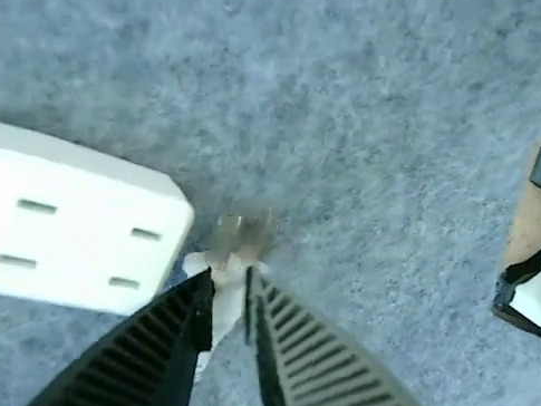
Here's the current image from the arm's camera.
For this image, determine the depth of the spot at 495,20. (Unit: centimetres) 14.3cm.
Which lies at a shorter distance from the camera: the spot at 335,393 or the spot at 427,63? The spot at 335,393.
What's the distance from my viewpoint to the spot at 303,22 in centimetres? 11.8cm.
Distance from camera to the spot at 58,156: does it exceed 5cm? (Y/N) Y.
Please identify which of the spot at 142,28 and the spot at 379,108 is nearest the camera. The spot at 142,28.
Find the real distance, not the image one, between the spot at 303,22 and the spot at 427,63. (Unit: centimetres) 4.0cm.
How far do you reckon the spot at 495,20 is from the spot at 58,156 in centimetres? 12.0cm.
